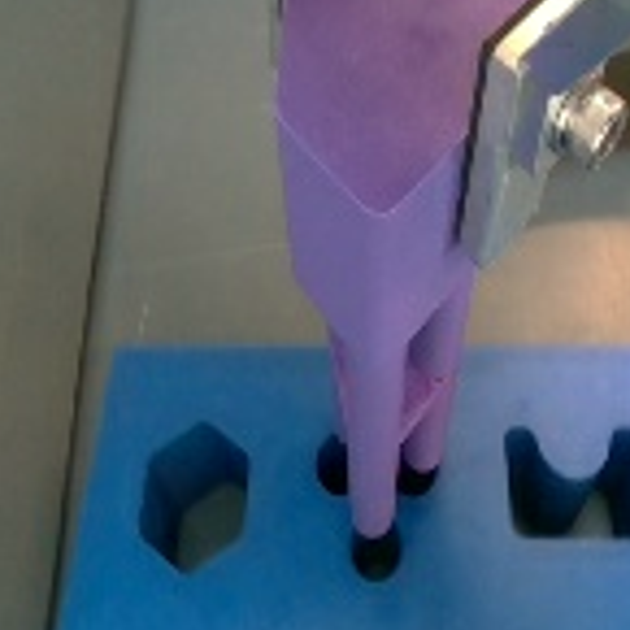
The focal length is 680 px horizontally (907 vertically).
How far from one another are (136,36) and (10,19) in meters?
0.086

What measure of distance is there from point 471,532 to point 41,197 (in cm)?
24.2

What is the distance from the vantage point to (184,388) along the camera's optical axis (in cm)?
27.6

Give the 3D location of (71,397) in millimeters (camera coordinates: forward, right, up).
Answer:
(326, -113, -29)

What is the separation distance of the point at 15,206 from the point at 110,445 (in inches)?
4.75

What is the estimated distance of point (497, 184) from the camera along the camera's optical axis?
0.431 feet

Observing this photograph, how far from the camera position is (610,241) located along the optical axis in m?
0.341

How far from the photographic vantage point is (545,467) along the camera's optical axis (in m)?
0.252

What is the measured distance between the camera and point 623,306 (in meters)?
0.326

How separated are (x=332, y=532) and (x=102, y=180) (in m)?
0.213

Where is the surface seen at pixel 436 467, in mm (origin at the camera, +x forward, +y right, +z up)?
(246, 44, -41)

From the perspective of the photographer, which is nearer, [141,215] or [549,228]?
[549,228]

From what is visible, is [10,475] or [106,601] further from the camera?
[10,475]

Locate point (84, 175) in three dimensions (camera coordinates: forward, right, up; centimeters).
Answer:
(37.0, -12.4, 5.6)

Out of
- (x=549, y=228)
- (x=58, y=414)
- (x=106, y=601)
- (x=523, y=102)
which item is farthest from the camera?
(x=549, y=228)

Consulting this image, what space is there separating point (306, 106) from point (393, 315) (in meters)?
0.039

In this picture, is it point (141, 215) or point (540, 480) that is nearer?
point (540, 480)

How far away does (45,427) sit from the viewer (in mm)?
312

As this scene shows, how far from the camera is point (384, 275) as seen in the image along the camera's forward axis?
140mm

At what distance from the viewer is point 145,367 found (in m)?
0.281

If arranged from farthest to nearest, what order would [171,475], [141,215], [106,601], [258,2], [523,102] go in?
[258,2] → [141,215] → [171,475] → [106,601] → [523,102]

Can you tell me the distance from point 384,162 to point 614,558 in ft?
0.527

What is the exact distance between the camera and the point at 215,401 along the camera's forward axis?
0.892 ft
